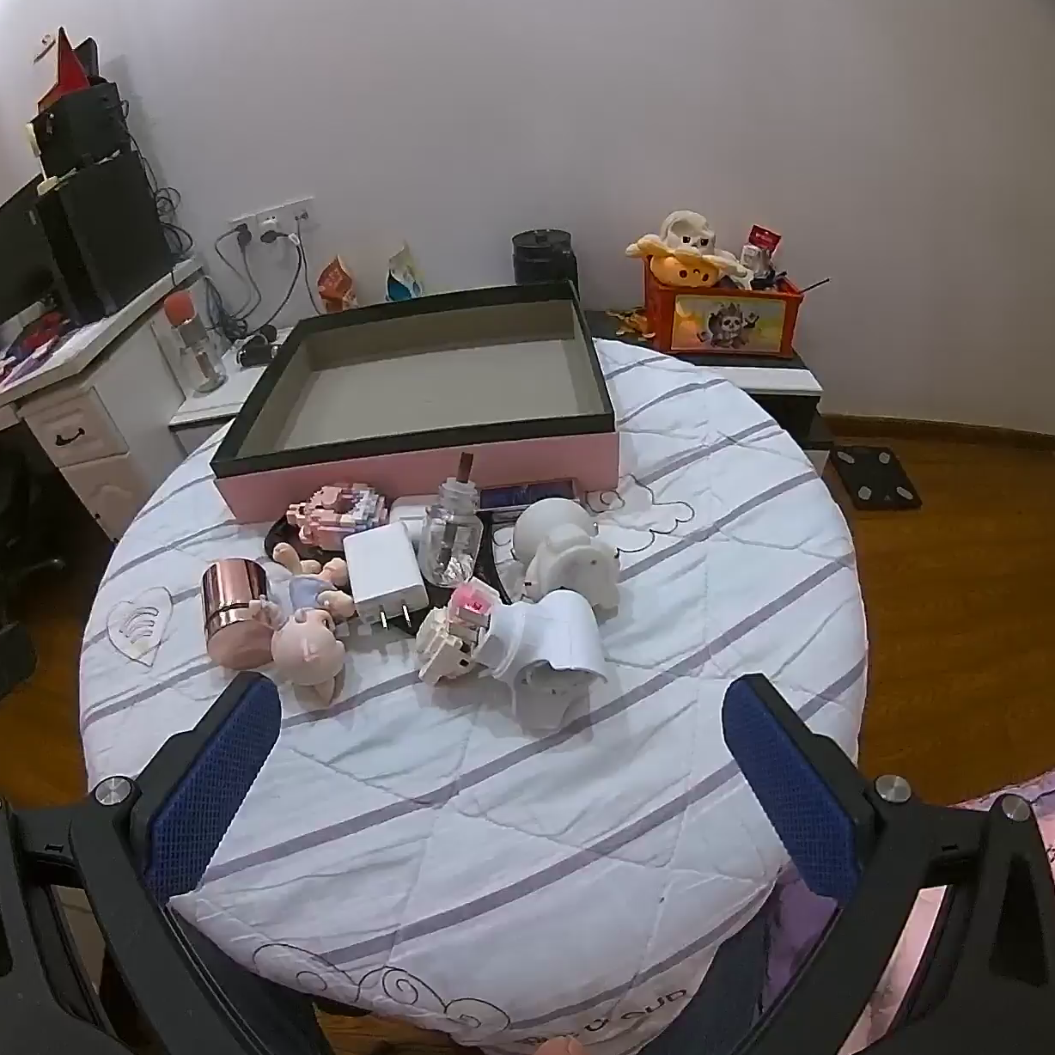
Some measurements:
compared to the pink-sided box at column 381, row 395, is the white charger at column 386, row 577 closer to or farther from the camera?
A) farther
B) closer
B
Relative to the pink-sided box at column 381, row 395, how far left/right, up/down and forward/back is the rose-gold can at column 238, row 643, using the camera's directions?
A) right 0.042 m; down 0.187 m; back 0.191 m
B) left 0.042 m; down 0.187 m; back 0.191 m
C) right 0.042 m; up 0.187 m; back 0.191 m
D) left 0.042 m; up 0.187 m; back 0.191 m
B
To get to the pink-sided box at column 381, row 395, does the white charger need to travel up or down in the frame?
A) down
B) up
B
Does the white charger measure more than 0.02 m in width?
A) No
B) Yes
B
